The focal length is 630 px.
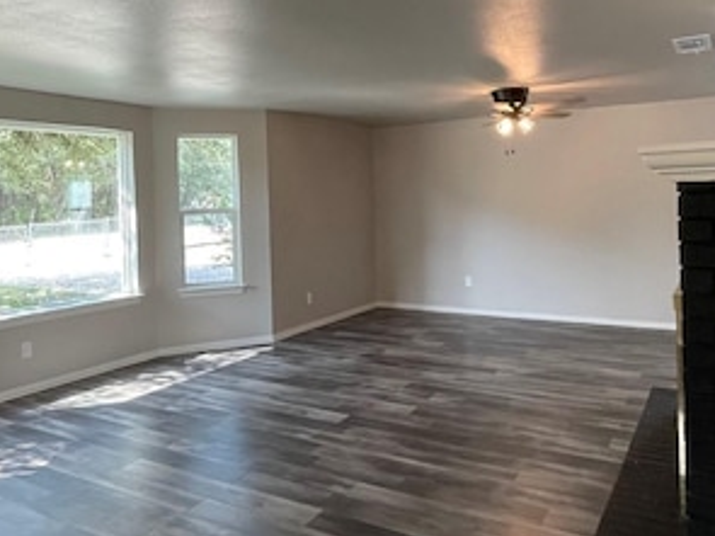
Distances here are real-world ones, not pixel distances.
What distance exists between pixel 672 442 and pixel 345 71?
9.56ft

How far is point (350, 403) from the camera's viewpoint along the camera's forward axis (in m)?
4.56

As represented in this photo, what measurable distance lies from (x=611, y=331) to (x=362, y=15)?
479 centimetres

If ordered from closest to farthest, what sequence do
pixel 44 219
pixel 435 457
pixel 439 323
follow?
pixel 435 457 < pixel 44 219 < pixel 439 323

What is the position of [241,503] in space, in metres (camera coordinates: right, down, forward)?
(-0.57, 1.10, 3.11)

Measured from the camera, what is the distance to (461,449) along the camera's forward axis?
372cm

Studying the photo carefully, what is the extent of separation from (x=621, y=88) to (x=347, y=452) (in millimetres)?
3909

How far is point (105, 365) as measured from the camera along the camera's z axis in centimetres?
550

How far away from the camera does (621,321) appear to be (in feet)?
22.5

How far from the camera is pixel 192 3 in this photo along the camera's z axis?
2.68 meters

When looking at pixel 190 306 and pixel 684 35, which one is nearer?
pixel 684 35

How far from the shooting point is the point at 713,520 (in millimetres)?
1809

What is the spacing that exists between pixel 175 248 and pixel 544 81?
142 inches

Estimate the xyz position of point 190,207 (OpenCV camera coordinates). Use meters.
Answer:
(-1.65, -0.61, 6.04)

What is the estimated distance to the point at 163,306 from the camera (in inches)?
235

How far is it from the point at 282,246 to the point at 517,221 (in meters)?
2.70

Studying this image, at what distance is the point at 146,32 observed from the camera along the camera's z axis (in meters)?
3.11

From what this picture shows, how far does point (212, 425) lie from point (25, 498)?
1.22 meters

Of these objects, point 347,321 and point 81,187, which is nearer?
point 81,187

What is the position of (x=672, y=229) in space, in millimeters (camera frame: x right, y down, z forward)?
(3116, -426, 6456)

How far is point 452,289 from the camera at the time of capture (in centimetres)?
775

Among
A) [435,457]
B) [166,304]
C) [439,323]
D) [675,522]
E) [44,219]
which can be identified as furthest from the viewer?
[439,323]

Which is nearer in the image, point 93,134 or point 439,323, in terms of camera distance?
point 93,134
